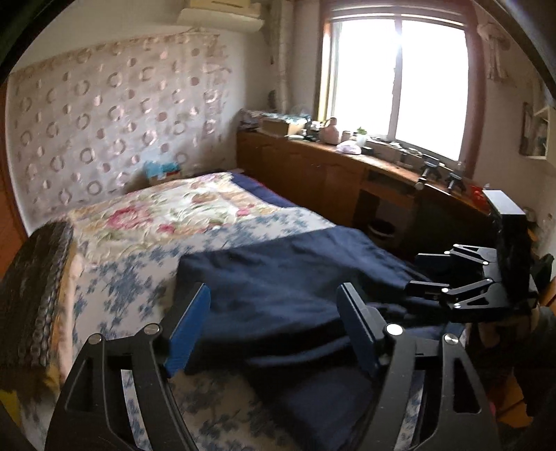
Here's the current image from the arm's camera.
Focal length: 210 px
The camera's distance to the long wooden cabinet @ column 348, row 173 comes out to 1.37 meters.
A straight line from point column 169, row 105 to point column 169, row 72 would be 0.32 meters long.
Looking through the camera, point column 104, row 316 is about 0.21 meters away.
